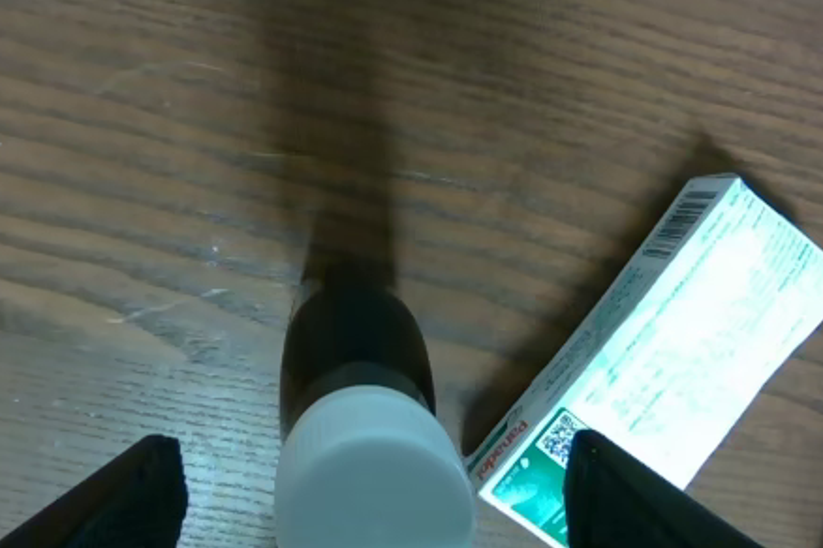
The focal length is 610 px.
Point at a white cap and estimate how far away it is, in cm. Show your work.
Position in the image: (374, 490)
Edges: (277, 485), (468, 485)
Span in the image = 468 - 277 = 191 px
Physical span ≈ 2.8 cm
Depth = focal length · physical span / span in the image = 610 · 2.8 / 191 = 8.9 cm
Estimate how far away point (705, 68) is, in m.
0.20
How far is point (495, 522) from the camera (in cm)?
20.8
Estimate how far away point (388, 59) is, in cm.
19.1
